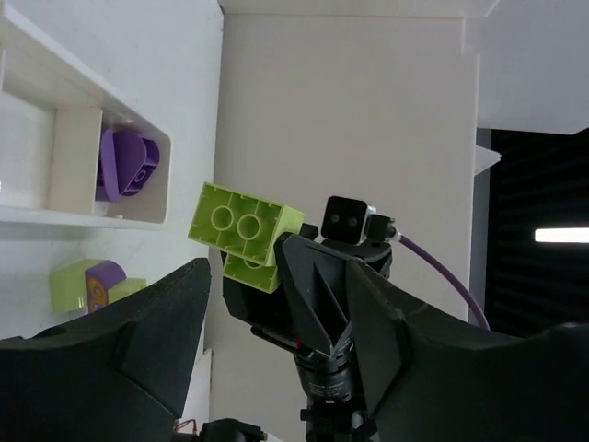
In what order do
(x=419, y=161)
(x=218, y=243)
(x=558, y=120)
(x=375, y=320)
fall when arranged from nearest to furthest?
(x=375, y=320) < (x=218, y=243) < (x=419, y=161) < (x=558, y=120)

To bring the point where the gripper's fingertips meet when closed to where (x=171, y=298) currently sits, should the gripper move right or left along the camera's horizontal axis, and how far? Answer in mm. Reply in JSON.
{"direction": "left", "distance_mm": 29}

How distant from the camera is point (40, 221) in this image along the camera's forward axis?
0.619 ft

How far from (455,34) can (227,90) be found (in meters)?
0.496

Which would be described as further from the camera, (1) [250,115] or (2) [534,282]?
(2) [534,282]

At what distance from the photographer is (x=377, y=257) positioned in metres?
0.256

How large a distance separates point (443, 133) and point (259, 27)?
452 millimetres

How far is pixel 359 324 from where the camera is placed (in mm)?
121

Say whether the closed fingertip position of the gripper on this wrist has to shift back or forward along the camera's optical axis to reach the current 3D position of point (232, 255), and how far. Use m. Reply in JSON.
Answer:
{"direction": "forward", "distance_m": 0.050}

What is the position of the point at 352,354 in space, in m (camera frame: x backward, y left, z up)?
(-0.294, -0.046, -0.105)

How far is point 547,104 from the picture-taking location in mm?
1128

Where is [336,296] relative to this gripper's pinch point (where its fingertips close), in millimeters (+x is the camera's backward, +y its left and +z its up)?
(-80, -31, -28)

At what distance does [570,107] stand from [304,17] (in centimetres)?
93.8

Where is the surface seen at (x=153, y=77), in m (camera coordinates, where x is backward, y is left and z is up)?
(-0.439, 0.176, 0.182)

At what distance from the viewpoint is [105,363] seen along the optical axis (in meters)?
0.065

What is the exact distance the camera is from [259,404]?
761 mm

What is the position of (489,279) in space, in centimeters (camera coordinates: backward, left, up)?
(-386.9, -208.6, -57.6)

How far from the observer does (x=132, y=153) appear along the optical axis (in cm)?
31.1

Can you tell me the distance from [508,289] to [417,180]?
3444mm

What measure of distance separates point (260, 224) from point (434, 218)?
65.1cm

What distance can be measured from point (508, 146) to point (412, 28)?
3484 mm

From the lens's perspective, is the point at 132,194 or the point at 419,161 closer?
the point at 132,194

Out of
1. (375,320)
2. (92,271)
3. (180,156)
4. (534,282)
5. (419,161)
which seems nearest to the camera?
(375,320)

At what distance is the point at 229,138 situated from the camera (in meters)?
0.768

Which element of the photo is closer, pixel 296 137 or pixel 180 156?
pixel 180 156

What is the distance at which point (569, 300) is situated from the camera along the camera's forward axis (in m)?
2.827

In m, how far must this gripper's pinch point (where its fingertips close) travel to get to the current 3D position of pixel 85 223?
0.151
